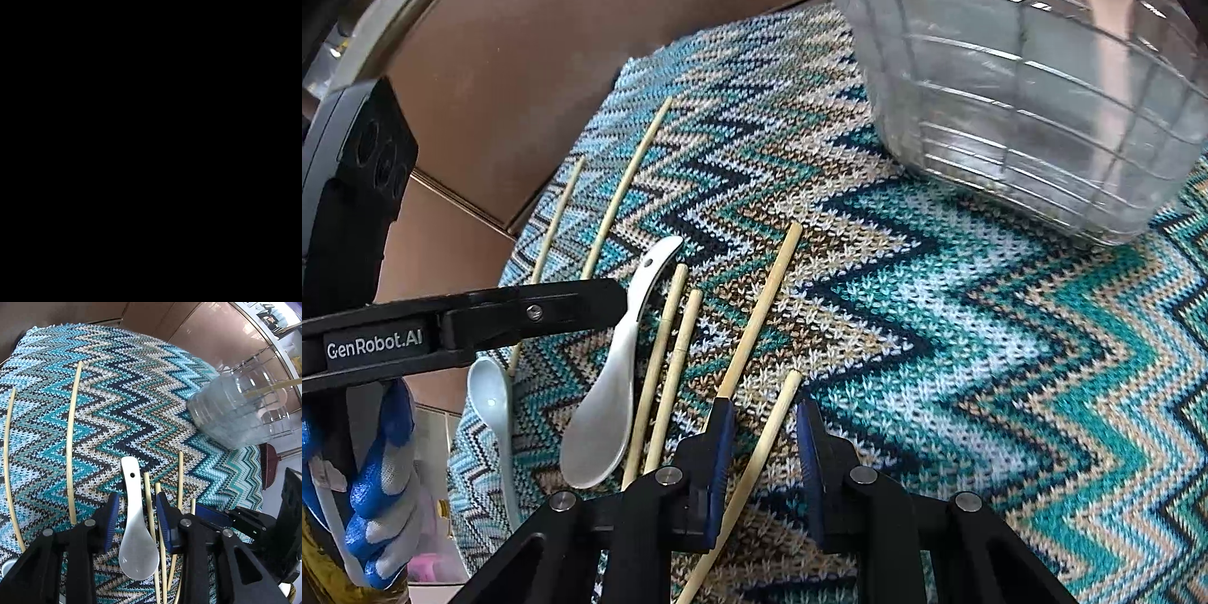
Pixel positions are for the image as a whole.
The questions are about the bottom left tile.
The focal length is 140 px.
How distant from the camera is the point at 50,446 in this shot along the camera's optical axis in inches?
4.47

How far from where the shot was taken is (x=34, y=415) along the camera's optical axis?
0.358ft

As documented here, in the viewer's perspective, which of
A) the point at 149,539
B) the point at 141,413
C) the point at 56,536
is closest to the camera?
the point at 56,536

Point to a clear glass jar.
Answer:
(240,406)

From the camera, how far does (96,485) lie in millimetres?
127

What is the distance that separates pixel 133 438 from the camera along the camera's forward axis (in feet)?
0.514

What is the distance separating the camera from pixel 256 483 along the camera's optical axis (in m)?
0.283

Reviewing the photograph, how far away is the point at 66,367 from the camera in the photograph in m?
0.135

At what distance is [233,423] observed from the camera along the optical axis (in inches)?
6.59

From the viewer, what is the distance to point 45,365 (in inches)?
4.80

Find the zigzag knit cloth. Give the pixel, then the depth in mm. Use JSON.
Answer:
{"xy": [117, 406], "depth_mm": 156}

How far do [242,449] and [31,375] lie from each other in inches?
15.55

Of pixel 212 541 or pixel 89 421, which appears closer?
pixel 212 541

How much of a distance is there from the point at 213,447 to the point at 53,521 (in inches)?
9.29

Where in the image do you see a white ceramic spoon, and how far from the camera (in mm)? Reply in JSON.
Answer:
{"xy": [137, 525], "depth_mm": 126}

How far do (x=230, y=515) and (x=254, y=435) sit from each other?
0.124m

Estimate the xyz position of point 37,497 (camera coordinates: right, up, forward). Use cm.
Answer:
(-10.5, -4.1, 9.6)

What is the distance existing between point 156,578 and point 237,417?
0.223 meters

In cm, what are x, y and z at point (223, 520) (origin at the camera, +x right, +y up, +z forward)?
(9.3, -8.4, 14.9)

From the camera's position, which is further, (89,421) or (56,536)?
(89,421)
